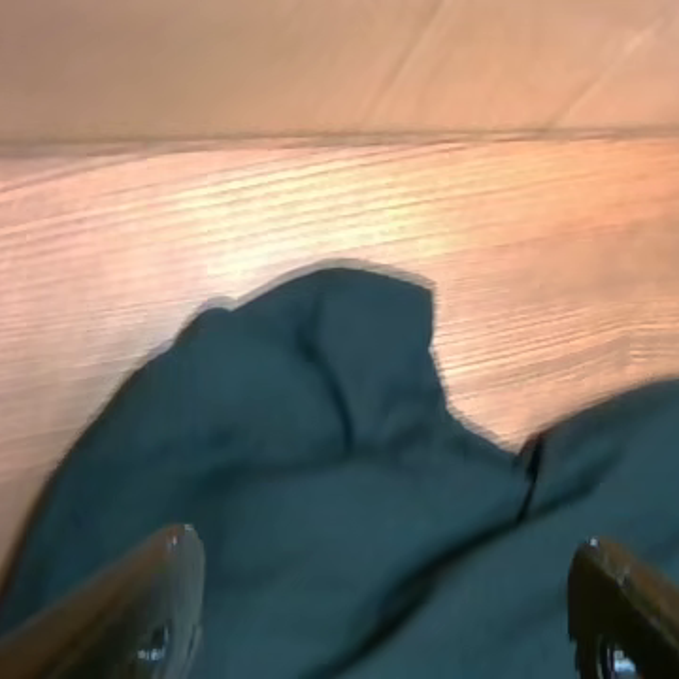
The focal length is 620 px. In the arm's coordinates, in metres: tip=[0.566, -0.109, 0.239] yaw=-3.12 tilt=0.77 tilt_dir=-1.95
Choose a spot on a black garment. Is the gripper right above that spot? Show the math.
Black garment: at (391, 534)
Going straight down, the gripper lands at: (222, 510)
Offset right in the picture ≈ 0.094 m
Offset up in the picture ≈ -0.013 m
Picture right, in the arm's axes = (cos(yaw), sin(yaw)) = (cos(-3.12), sin(-3.12)) = (-1.000, -0.022)
Picture up, in the arm's axes = (-sin(yaw), cos(yaw)) = (0.022, -1.000)
Move = offset right × picture right + offset up × picture up = 0.094 × (-1.000, -0.022) + (-0.013) × (0.022, -1.000) = (-0.094, 0.011) m
Goal = tip + move = (0.566, -0.109) + (-0.094, 0.011) = (0.472, -0.098) m
Distance to move = √((-0.094)² + 0.011²) = 0.095 m
Lined up (within 0.02 m)? 0.095 ≥ 0.02, so no
